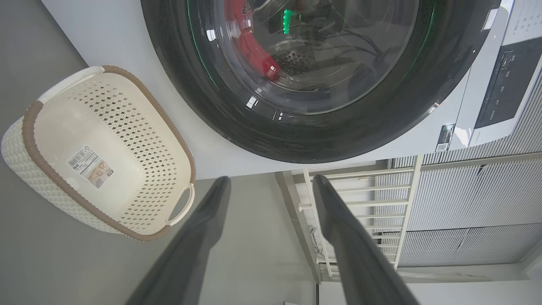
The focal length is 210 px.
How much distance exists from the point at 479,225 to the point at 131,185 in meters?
2.904

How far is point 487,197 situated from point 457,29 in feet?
7.342

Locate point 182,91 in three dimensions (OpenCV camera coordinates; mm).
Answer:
(-164, -134, 373)

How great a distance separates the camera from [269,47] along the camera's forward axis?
0.419m

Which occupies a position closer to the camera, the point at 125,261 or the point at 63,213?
the point at 63,213

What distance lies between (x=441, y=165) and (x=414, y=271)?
196.3cm

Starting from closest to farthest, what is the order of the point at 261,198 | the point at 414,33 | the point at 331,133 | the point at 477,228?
the point at 414,33 → the point at 331,133 → the point at 261,198 → the point at 477,228

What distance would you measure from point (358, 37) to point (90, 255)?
0.657 metres

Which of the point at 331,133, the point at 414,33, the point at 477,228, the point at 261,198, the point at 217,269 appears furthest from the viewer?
the point at 477,228

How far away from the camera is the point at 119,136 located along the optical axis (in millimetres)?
479

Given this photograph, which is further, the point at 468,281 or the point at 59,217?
the point at 468,281

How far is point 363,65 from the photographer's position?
35.7 centimetres

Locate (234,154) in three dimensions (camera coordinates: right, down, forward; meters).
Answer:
(-0.094, -0.024, 0.521)

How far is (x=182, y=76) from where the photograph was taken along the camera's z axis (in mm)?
358

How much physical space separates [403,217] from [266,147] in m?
1.998

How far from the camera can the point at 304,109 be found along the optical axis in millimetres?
409

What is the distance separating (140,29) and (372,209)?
214.2 centimetres

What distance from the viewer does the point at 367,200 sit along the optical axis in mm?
1920

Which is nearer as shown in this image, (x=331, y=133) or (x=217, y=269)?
(x=331, y=133)

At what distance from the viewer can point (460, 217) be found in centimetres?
192.2

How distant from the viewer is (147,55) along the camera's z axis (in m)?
0.380

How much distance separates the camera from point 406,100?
1.103 ft

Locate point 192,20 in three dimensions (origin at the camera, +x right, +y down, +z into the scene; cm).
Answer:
(-12.7, -22.9, 31.7)
